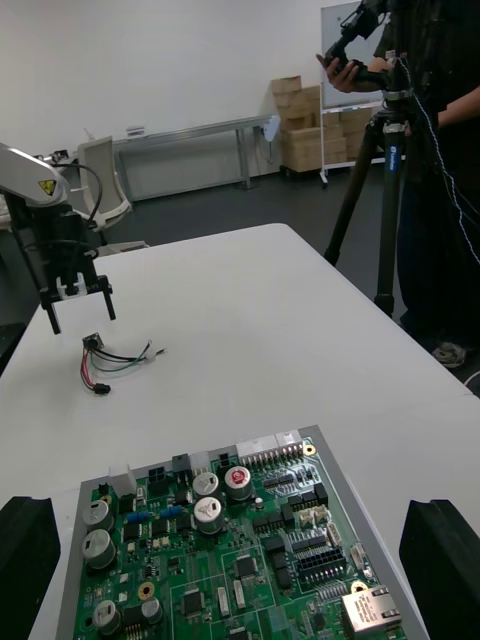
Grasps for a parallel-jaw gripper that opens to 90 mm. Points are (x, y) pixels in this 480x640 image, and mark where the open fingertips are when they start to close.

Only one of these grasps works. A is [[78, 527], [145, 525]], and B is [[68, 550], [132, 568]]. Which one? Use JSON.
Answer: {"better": "B", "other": "slips"}

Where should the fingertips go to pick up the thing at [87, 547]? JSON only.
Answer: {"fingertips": [[77, 559], [126, 553]]}

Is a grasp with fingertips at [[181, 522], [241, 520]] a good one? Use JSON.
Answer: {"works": true}

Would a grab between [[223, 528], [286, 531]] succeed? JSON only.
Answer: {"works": false, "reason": "finger_hits_object"}

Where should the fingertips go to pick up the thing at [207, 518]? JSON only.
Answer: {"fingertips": [[203, 466], [206, 558]]}

